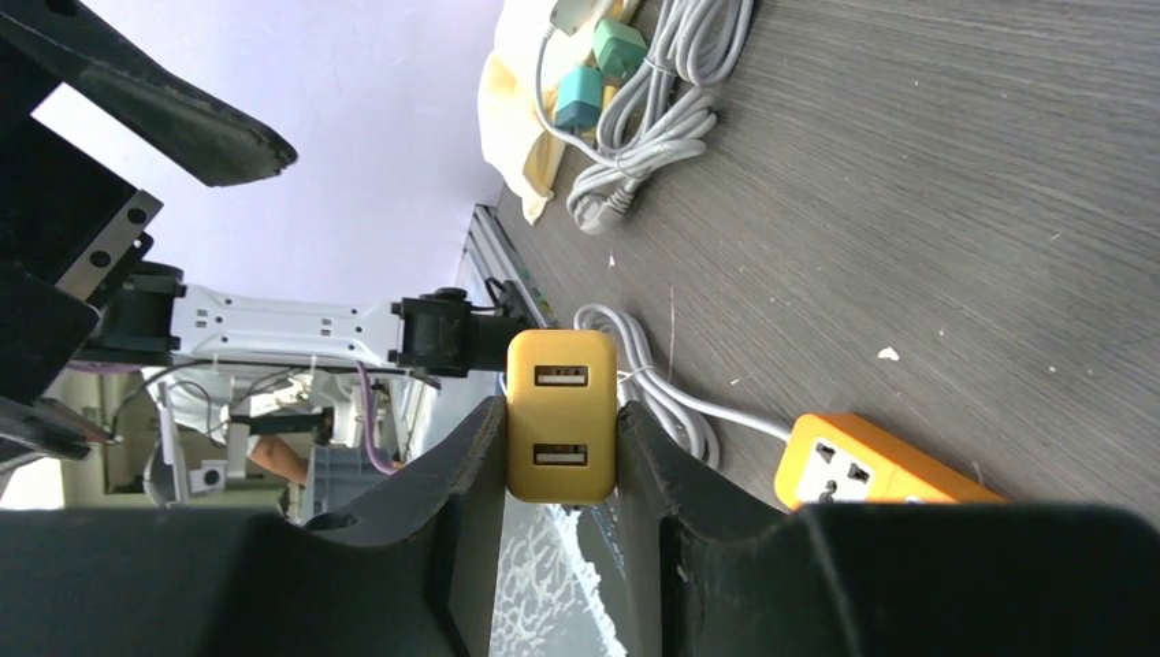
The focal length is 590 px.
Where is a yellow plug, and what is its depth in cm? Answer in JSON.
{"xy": [561, 362], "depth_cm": 13.6}
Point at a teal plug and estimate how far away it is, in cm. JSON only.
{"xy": [582, 85], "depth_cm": 49.8}
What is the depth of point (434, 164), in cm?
84.3
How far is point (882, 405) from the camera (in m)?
0.284
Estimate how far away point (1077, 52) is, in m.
0.225
